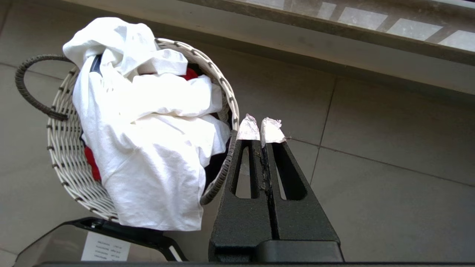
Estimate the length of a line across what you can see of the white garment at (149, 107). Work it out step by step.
Actual size ≈ 39.0 cm
Endpoints: (123, 22), (187, 230)
Apparent size = sqrt((187 - 123)^2 + (230 - 22)^2) = 218 px
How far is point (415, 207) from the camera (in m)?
0.730
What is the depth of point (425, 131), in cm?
74.4
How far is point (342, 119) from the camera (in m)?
0.768
